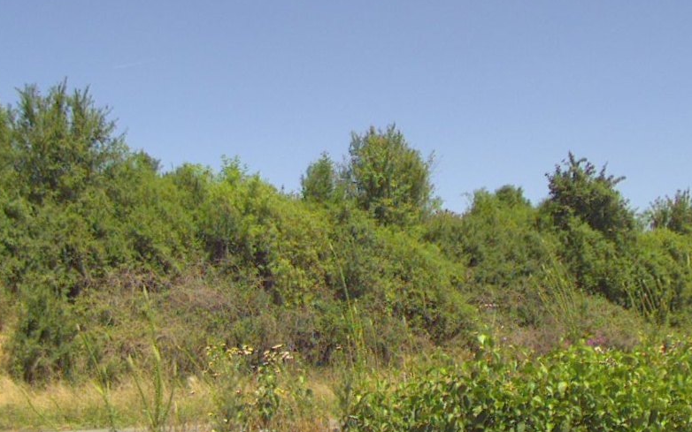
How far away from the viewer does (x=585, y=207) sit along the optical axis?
44.5 metres

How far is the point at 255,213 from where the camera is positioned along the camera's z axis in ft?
107

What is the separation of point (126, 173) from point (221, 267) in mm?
4540

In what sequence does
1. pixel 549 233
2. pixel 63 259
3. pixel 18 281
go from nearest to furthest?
pixel 18 281, pixel 63 259, pixel 549 233

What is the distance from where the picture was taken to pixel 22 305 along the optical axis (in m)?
24.2

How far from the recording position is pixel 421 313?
112 ft

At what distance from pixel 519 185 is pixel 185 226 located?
90.0ft

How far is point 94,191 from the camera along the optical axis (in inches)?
1178

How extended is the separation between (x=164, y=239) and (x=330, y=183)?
11.3 metres

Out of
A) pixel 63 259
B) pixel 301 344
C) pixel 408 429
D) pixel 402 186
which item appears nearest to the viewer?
pixel 408 429

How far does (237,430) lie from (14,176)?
26977 millimetres

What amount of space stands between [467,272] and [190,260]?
12.3 m

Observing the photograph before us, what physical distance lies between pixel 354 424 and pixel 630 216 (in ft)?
143

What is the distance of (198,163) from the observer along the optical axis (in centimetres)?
3309

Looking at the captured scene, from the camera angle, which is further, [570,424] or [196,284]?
[196,284]

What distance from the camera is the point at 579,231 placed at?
4283 centimetres

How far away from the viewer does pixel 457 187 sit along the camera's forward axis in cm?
4298

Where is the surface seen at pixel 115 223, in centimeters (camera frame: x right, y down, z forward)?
(-784, 19, 2907)

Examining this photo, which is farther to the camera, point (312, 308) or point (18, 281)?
point (312, 308)

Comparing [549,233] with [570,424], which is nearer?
[570,424]

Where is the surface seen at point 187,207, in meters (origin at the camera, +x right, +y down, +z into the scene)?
(-5.76, -0.31, 31.22)

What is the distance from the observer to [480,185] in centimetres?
4317

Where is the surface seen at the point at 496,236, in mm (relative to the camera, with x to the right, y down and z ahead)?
(6573, 924, 39821)
